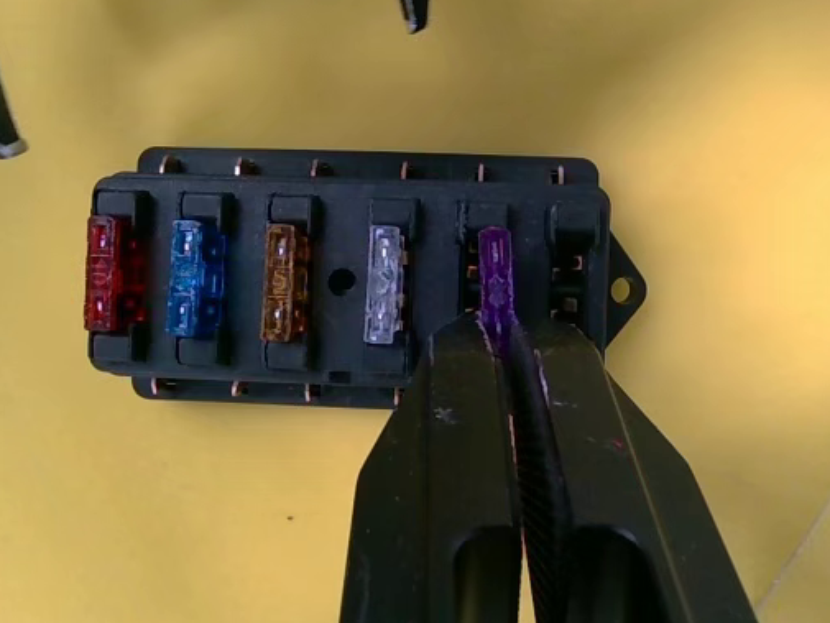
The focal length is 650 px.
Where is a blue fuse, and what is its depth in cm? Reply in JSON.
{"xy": [193, 280], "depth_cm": 11.8}
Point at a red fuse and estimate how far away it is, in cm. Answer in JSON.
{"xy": [109, 275], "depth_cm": 11.8}
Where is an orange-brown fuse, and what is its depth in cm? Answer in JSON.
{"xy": [285, 283], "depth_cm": 11.8}
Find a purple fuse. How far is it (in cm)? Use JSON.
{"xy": [493, 280], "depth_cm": 10.6}
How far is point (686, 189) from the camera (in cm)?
13.6
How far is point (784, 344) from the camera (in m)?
0.135
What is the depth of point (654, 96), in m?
0.137
